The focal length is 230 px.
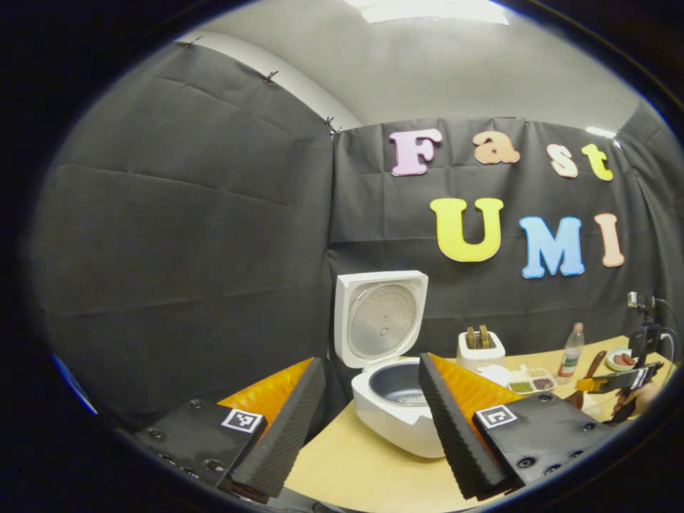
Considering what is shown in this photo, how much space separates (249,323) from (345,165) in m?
1.117

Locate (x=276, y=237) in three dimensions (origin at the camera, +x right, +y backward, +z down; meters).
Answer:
(-0.290, -0.974, -0.094)

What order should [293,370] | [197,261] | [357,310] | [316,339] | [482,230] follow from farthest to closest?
[316,339] > [482,230] > [197,261] > [357,310] > [293,370]

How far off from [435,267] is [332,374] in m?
0.873

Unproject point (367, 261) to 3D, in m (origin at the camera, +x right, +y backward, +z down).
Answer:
(0.125, -1.122, 0.030)

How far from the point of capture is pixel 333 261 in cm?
121.2

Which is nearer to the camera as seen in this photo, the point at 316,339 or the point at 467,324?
the point at 467,324

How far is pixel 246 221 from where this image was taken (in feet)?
2.740

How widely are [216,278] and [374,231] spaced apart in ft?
2.524

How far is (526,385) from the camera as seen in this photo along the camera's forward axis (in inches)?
16.05

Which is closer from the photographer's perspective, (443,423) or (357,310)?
(443,423)

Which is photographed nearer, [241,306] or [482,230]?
[241,306]

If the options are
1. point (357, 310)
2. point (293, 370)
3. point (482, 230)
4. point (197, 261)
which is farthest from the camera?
point (482, 230)

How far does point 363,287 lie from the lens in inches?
18.68

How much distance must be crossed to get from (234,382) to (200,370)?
166 millimetres

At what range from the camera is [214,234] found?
706 millimetres

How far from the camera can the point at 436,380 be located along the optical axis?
0.339ft

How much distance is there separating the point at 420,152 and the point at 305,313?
1141 millimetres

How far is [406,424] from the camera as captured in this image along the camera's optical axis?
0.289 metres

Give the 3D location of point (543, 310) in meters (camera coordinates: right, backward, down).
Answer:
(0.905, -0.701, 0.279)

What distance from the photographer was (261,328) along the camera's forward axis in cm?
85.1

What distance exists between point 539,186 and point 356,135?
1.158m

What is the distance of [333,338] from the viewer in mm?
1156
